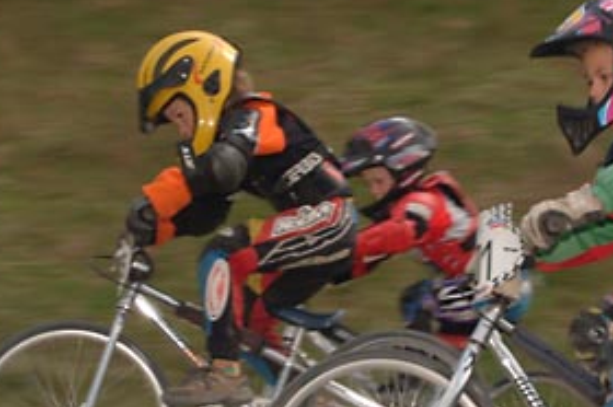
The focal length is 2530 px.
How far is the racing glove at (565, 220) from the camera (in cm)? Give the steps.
Endpoints: (521, 239), (595, 193)
True span ≈ 15.6 cm
Span in the image = √((595 − 521)² + (239 − 193)²) = 87 px
Depth = focal length × true span / span in the image = 2530 × 15.6 / 87 = 453.7 cm
